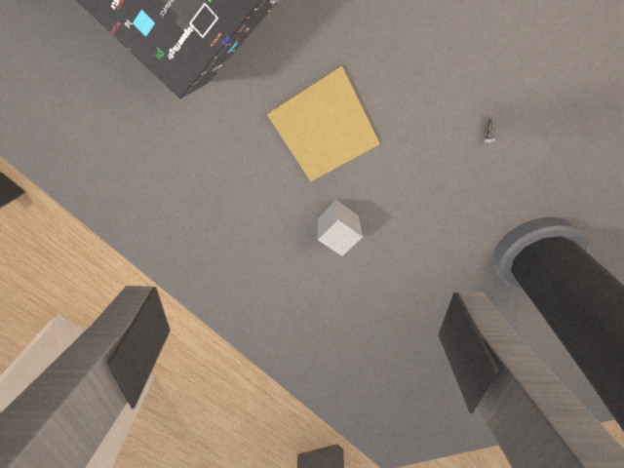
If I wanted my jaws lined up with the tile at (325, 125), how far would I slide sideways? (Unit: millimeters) right by 14
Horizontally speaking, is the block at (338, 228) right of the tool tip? yes
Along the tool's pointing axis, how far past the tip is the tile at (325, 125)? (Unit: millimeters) 213
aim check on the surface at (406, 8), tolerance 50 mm no
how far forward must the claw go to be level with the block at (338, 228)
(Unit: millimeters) 177
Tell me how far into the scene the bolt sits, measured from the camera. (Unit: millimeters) 284
